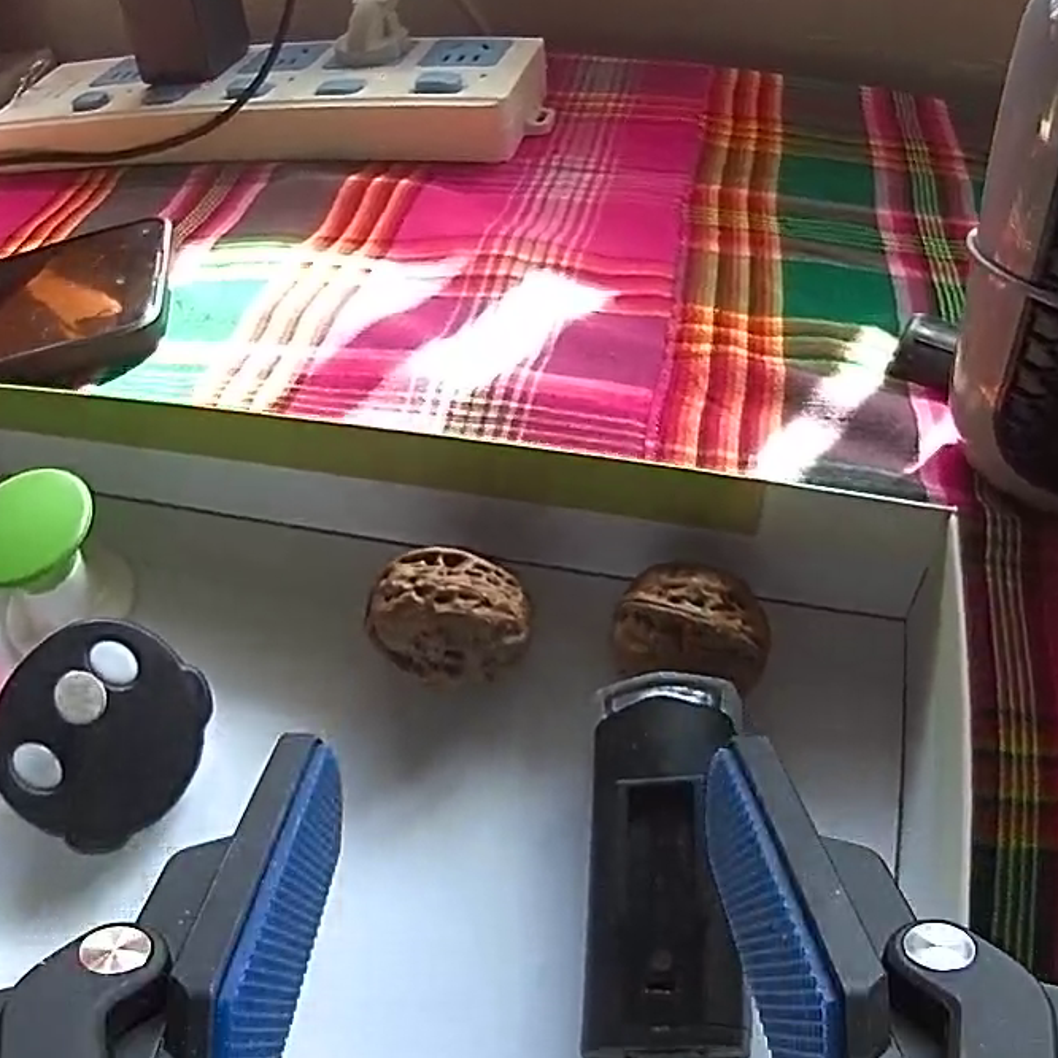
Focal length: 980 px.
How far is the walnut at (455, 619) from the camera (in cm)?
18.0
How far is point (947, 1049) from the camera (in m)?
0.063
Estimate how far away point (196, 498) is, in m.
0.227
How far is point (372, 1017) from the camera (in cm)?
15.1
